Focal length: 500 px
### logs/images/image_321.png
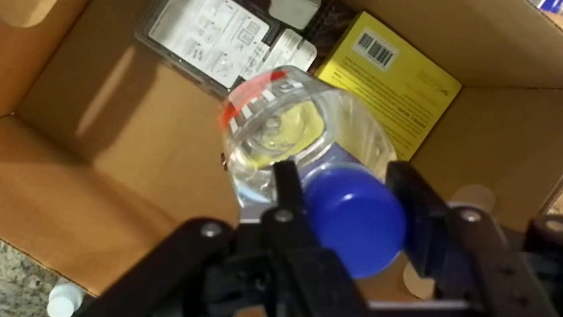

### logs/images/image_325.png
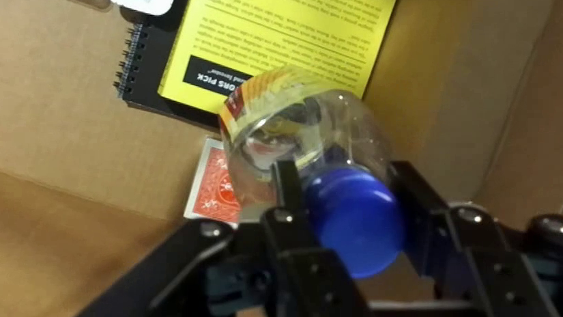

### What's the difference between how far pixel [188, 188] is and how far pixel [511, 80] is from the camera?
18.3 cm

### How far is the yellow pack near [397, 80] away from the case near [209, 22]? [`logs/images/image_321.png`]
20.9 cm

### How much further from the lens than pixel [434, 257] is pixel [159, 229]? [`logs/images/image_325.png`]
24.0 cm

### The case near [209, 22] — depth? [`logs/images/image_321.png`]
51.7 cm

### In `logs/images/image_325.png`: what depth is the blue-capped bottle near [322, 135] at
18.7 cm

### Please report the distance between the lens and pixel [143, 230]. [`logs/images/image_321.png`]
47.1 cm

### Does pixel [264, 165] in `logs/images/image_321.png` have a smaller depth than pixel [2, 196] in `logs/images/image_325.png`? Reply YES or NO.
YES

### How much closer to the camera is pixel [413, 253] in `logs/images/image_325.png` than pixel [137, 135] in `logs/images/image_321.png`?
39.8 cm

